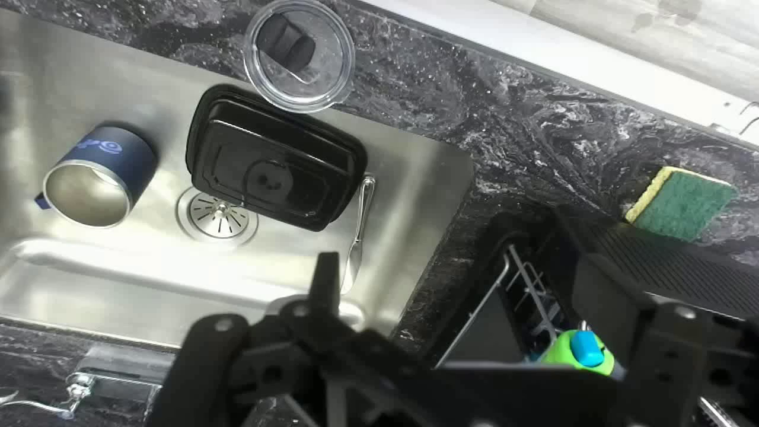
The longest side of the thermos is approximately 13.0 centimetres.
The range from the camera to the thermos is 49.9 centimetres.
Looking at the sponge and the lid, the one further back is the sponge.
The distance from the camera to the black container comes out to 54.0 centimetres.
